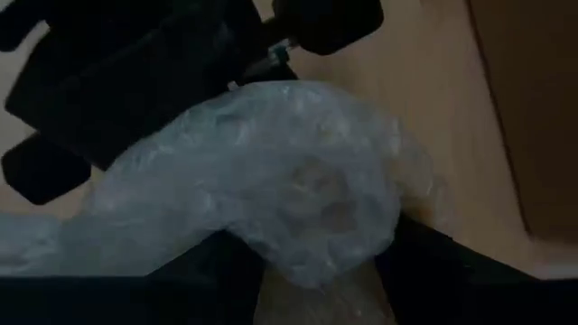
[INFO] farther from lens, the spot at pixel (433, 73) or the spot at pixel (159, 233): The spot at pixel (433, 73)
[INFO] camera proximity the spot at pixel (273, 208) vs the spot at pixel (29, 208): The spot at pixel (273, 208)
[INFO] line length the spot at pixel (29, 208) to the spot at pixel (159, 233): 7 inches
